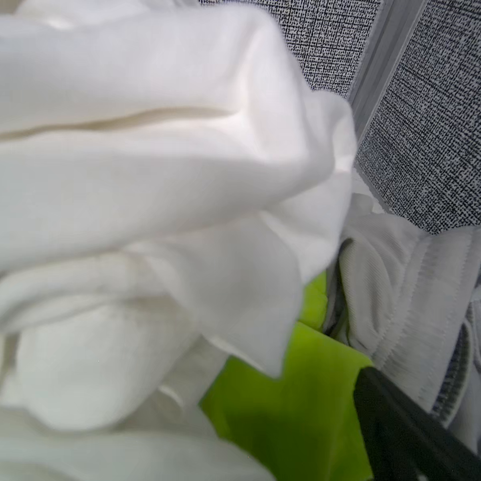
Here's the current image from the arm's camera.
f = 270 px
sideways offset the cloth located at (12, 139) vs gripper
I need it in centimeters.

left: 4.3 centimeters

